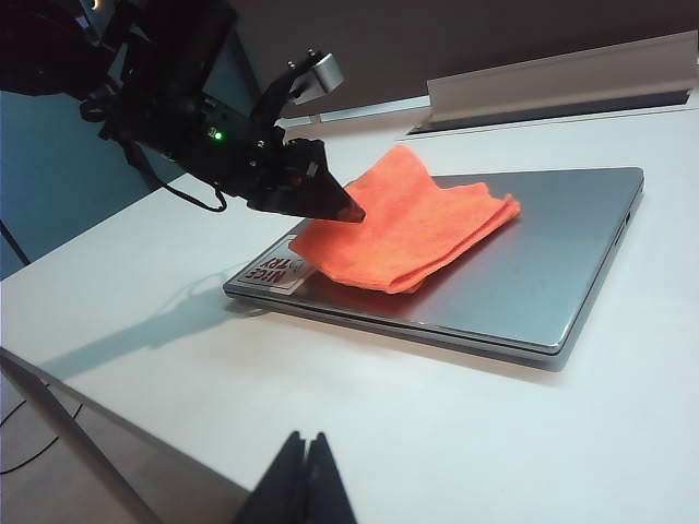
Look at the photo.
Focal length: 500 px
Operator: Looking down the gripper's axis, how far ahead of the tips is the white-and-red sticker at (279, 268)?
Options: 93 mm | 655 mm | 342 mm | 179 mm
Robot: 342 mm
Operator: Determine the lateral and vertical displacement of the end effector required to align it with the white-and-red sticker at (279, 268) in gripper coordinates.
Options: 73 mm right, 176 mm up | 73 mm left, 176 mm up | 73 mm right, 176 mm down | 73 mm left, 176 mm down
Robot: 73 mm left, 176 mm down
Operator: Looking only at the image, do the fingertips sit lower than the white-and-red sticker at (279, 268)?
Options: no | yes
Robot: yes
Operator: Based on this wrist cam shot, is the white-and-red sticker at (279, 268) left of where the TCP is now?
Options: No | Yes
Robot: Yes
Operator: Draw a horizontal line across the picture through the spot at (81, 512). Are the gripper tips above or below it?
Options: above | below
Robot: above
